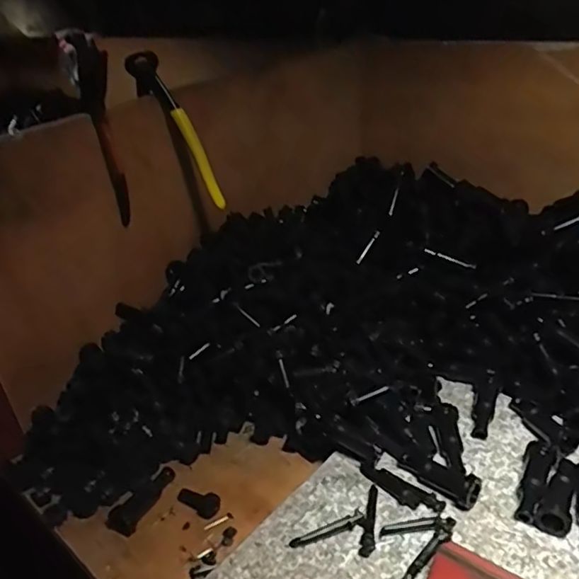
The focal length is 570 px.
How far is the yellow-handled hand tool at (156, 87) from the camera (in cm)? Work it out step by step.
Opposite edges: (137, 51), (220, 209)
Actual size parallel to the image plane ≈ 17.4 cm
Size in the image = sqrt((220 - 137)^2 + (209 - 51)^2) = 178 px
Depth = focal length * actual size / size in the image = 570 * 17.4 / 178 = 55.7 cm
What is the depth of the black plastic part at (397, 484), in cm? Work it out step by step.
Opposite edges: (359, 469), (442, 511)
Actual size parallel to the image plane ≈ 7.4 cm
Size in the image = sqrt((442 - 359)^2 + (511 - 469)^2) = 93 px
Depth = focal length * actual size / size in the image = 570 * 7.4 / 93 = 45.4 cm
